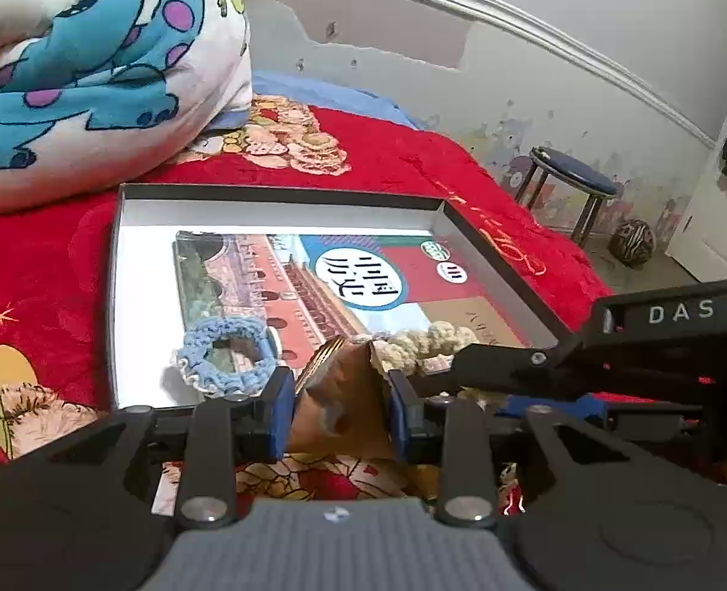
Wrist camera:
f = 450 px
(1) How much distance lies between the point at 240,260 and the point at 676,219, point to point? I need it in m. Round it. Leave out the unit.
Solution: 2.87
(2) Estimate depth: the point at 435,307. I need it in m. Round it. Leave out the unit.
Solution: 0.37
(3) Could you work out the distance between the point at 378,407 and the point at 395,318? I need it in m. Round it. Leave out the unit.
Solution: 0.20
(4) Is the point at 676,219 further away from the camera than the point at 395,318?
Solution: yes
